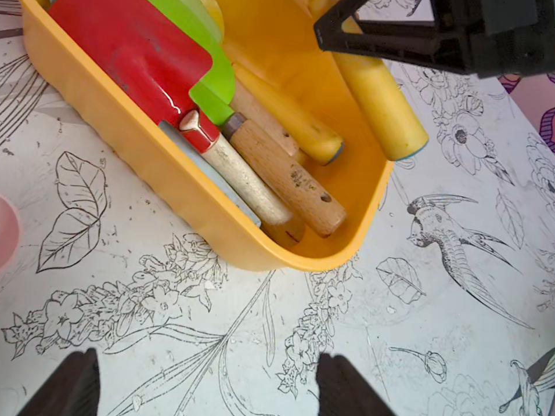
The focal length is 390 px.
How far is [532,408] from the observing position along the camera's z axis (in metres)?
0.37

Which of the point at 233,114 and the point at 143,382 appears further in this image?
the point at 233,114

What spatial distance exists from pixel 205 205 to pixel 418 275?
0.718 feet

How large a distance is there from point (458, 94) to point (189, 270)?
1.321ft

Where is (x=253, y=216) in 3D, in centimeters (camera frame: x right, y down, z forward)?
(-1.6, 0.4, 23.2)

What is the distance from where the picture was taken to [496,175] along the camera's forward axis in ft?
1.55

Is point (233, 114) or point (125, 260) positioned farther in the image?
point (233, 114)

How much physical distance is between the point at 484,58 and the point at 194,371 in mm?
197

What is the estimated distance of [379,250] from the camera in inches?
13.13

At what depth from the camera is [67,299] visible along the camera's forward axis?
19.3 centimetres

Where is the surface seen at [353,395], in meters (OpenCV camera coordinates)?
(0.014, 0.034, 0.086)

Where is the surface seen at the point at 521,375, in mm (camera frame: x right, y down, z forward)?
(194, 124, 379)

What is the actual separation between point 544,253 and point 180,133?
41.8cm

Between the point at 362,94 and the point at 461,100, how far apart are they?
0.33m

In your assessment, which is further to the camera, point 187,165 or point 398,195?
point 398,195

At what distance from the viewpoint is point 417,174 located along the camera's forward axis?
39.5 cm

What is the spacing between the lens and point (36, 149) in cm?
20.2

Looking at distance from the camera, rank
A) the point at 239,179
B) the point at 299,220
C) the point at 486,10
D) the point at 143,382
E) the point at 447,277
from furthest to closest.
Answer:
the point at 447,277 > the point at 299,220 > the point at 239,179 > the point at 143,382 > the point at 486,10

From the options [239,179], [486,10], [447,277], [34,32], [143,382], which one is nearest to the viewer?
[486,10]

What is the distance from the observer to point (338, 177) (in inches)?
11.07

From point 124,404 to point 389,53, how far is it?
20.6cm

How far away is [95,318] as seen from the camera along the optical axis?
198 mm

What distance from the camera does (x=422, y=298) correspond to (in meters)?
0.34
